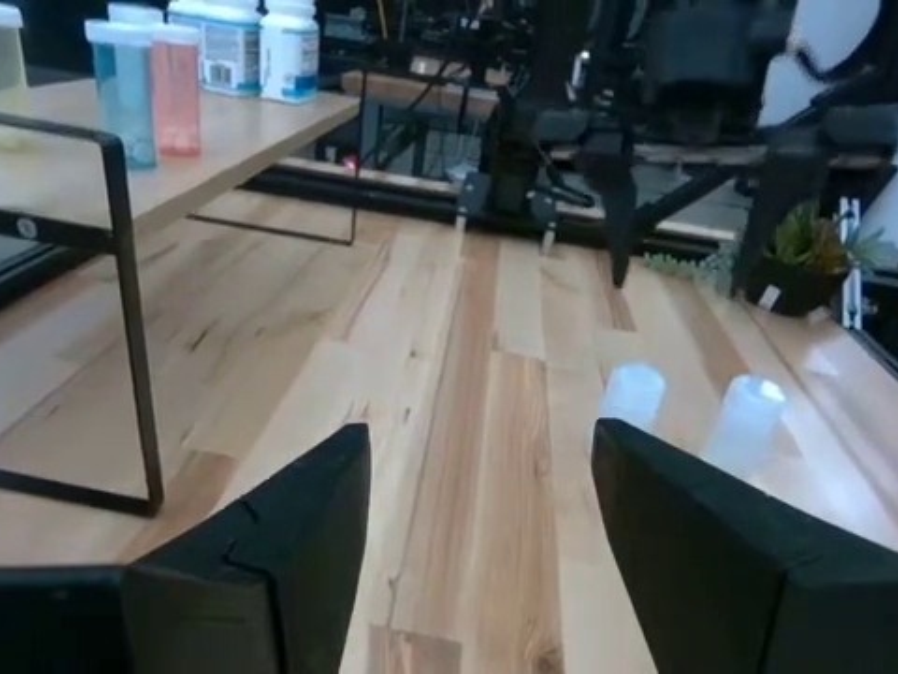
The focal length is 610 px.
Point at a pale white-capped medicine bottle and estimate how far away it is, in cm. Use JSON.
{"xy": [289, 90], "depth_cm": 50.6}
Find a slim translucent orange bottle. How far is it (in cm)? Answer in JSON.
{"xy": [176, 38], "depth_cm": 29.3}
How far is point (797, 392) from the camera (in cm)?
49.3
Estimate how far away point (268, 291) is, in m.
0.529
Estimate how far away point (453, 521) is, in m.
0.321
